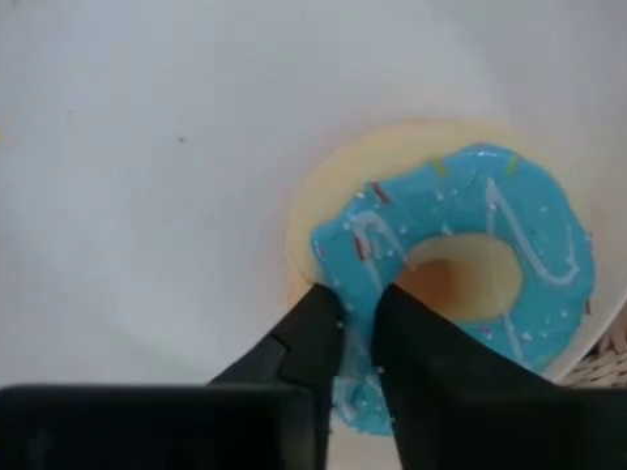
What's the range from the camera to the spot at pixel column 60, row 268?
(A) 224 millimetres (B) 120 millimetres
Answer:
(B)
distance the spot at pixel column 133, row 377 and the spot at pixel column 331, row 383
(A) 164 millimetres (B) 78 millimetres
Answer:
(B)
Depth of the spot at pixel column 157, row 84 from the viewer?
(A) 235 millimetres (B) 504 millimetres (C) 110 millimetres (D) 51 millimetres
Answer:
(C)
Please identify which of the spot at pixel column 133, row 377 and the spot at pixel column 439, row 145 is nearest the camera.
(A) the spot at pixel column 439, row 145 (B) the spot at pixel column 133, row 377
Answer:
(A)
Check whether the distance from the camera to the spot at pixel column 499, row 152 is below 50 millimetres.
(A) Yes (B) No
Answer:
(B)
